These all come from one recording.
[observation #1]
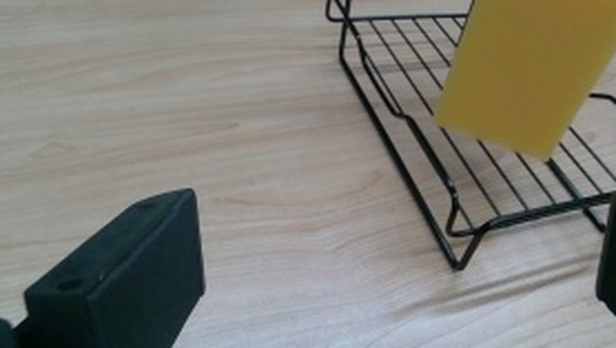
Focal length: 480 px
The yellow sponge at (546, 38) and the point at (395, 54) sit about 173 mm from each other.
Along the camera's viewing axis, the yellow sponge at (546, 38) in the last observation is 214 mm out.
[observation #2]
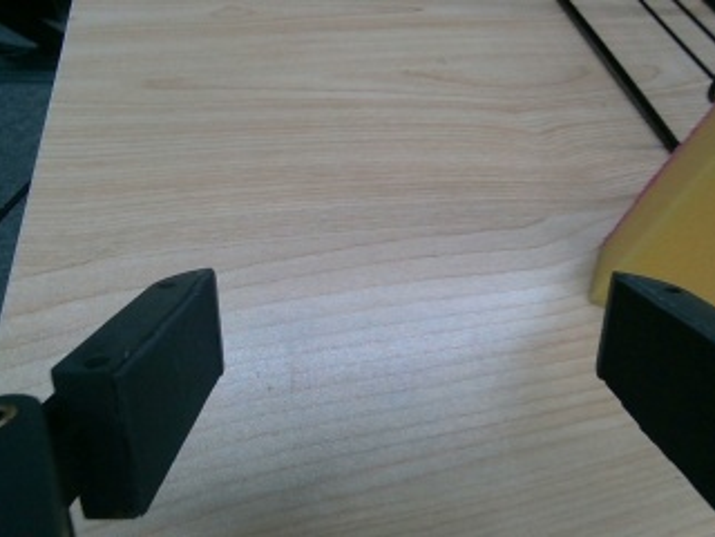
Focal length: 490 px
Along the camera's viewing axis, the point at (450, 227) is 182 mm out.
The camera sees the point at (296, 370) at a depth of 145 mm.
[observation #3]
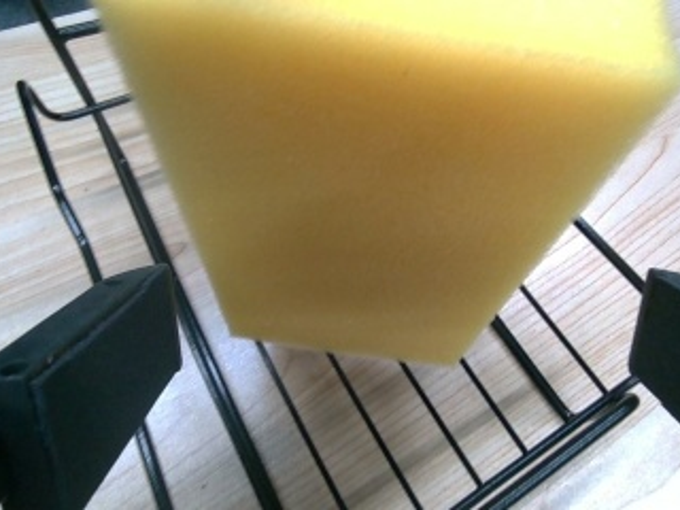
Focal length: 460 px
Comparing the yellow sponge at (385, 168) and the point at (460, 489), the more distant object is the point at (460, 489).
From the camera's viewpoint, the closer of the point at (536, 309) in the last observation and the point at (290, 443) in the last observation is the point at (290, 443) in the last observation.
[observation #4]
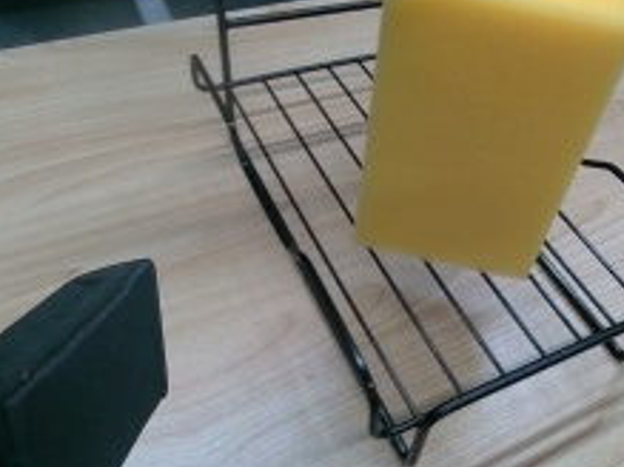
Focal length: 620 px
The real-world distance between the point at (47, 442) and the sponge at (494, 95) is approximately 149 mm.
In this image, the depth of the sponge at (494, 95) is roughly 177 mm.
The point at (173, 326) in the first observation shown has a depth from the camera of 84 mm.
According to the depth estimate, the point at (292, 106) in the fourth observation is 352 mm from the camera.
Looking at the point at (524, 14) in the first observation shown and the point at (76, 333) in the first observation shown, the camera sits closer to the point at (76, 333) in the first observation shown.
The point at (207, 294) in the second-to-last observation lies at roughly 187 mm from the camera.
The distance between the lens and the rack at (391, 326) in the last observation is 259 mm.
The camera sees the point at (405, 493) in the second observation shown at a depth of 129 mm.
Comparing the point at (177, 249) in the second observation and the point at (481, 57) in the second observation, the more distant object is the point at (481, 57) in the second observation.
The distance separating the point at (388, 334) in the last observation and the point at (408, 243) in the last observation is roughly 46 mm.
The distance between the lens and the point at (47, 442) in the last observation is 68 mm.
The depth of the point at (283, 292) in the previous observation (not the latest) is 107 mm.
